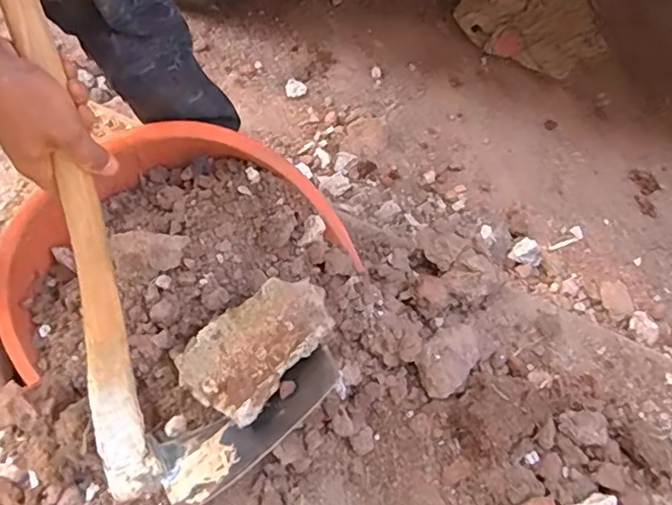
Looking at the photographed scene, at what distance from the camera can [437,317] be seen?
2.801ft

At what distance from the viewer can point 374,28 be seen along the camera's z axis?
1.209 metres

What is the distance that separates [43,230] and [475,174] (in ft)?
2.415

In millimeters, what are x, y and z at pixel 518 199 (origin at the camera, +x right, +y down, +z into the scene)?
(336, -98, 1082)

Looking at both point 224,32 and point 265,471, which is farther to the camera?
point 224,32

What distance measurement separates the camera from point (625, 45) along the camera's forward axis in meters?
1.189

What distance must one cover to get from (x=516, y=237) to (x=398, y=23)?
1.708 feet

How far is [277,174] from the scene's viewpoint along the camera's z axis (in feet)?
2.605

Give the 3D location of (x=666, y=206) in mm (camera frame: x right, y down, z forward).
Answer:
(611, -85, 1091)

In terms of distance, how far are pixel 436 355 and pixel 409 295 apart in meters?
0.102

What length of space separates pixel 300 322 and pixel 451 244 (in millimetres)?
272

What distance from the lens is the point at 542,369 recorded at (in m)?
0.855

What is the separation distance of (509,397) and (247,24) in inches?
34.38

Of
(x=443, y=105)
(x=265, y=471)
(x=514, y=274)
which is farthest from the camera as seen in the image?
(x=443, y=105)

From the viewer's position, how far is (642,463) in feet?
2.589

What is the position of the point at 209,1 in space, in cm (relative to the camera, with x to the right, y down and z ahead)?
(-23.8, -47.0, 108.5)

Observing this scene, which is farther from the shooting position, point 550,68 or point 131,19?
point 550,68

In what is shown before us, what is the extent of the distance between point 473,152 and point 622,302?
37.3 cm

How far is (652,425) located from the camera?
831mm

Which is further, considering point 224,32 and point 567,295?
point 224,32

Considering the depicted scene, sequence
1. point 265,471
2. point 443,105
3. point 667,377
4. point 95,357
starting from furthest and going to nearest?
point 443,105, point 667,377, point 265,471, point 95,357

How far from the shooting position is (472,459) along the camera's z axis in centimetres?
76.5

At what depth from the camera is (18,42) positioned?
43.1 cm
